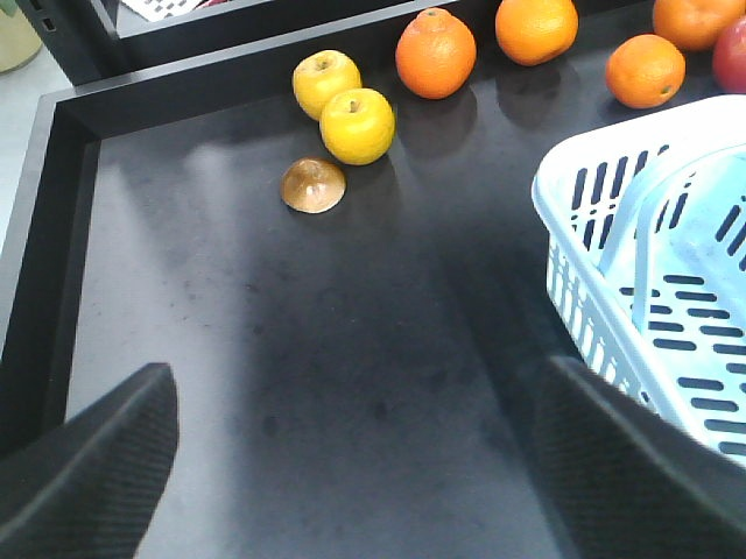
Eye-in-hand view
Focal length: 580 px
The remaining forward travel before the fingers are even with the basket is 187 mm.
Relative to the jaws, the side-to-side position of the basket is 148 mm right.
